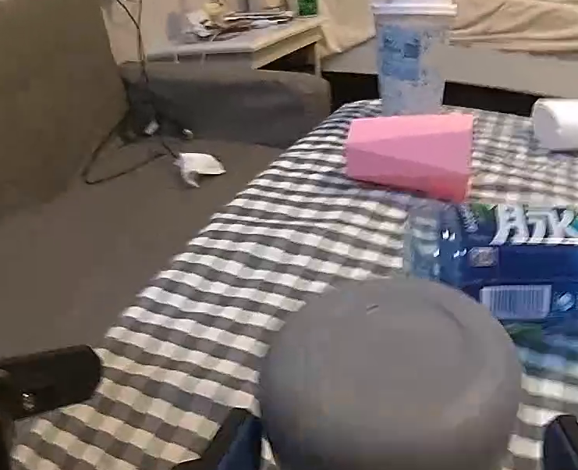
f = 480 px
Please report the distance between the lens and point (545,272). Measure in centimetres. About 20 centimetres
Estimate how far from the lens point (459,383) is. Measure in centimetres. About 9 centimetres
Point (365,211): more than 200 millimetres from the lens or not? Yep
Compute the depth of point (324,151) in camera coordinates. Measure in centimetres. About 45 centimetres
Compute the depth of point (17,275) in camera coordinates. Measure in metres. About 0.73 metres
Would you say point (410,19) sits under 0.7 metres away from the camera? Yep
